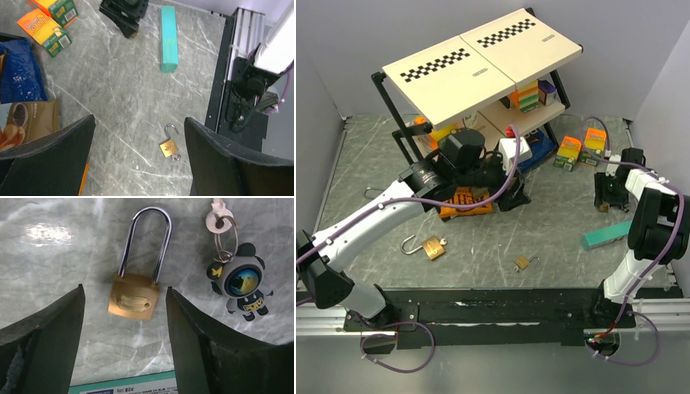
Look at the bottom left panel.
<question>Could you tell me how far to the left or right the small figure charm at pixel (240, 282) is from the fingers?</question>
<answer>I need to move sideways to line up with the small figure charm at pixel (240, 282), and the move is 6.4 centimetres right.</answer>
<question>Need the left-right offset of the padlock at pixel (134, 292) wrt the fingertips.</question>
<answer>The lateral offset of the padlock at pixel (134, 292) from the gripper fingertips is 0.7 centimetres right.</answer>
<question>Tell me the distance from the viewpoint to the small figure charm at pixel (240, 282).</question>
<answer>The small figure charm at pixel (240, 282) appears at a camera distance of 13.5 centimetres.</answer>
